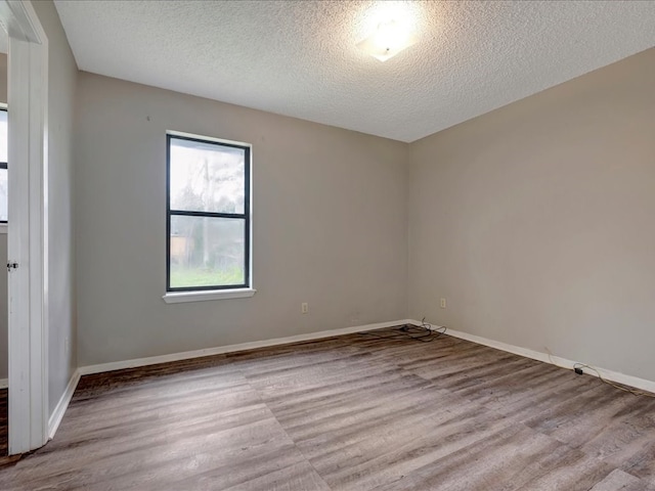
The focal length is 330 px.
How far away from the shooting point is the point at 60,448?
1777mm

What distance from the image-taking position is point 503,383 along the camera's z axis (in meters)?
2.67

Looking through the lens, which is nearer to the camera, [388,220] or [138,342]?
[138,342]

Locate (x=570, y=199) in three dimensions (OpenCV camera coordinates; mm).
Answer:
(2218, -416, 2975)

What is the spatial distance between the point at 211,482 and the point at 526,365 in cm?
284

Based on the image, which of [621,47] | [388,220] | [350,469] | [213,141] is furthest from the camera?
[388,220]

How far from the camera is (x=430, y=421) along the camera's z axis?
208 centimetres

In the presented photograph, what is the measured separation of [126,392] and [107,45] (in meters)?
2.61

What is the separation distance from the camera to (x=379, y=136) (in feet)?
14.4

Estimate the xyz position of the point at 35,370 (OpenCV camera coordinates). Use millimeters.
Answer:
(-1556, 668, 1736)

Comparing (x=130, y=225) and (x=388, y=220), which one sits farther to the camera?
(x=388, y=220)

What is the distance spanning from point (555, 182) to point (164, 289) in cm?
384

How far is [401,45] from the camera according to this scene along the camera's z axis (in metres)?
2.28

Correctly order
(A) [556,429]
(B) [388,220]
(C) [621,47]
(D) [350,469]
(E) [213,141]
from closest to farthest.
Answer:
(D) [350,469]
(A) [556,429]
(C) [621,47]
(E) [213,141]
(B) [388,220]

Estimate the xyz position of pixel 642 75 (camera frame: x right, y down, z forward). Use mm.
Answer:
(2455, -1329, 2543)

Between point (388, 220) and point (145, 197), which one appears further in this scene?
point (388, 220)

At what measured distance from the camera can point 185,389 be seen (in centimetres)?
254

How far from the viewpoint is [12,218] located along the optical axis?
1.66 m

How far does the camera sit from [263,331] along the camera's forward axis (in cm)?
359

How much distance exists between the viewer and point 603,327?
109 inches

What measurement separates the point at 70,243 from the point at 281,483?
232 centimetres

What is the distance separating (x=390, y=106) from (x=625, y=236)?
94.1 inches

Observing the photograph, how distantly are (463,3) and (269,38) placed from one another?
4.24ft
